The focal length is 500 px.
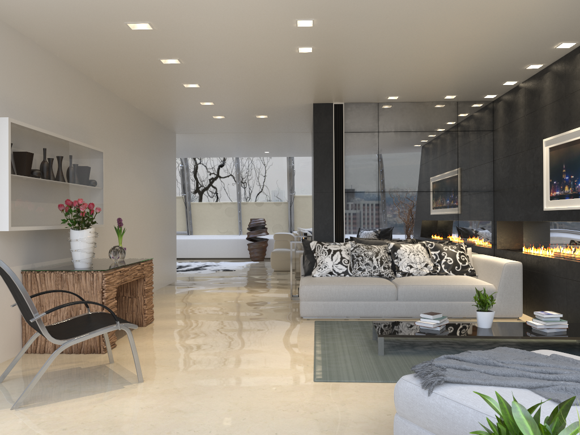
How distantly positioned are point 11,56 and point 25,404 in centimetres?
295

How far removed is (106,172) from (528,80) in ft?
17.7

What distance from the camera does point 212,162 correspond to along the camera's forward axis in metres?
14.9

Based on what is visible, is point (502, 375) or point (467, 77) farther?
point (467, 77)

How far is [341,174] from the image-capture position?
24.1 feet

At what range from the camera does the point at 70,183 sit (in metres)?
5.13

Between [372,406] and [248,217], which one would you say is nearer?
[372,406]

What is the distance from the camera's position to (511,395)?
2116 mm

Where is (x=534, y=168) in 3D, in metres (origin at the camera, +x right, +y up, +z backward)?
(2.90, 0.58, -5.95)

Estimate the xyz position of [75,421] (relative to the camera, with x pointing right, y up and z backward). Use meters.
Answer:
(-1.28, -1.22, -2.99)

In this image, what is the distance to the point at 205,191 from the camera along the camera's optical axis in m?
15.3

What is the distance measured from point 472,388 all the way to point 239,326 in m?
3.70

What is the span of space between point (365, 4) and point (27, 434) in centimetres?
375

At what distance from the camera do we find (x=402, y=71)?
19.0 ft

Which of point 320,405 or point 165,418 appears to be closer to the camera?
point 165,418

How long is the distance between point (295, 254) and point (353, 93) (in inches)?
96.6

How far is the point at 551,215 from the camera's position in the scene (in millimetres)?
5558

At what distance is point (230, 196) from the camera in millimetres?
15272

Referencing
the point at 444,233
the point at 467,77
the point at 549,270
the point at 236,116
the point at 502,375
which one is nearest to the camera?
the point at 502,375

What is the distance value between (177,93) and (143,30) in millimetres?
2267

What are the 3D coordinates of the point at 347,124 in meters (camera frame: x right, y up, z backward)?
(0.84, 1.36, -7.35)

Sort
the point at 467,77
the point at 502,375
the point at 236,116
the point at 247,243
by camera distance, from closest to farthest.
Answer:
the point at 502,375
the point at 467,77
the point at 236,116
the point at 247,243

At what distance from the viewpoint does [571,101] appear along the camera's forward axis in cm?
512
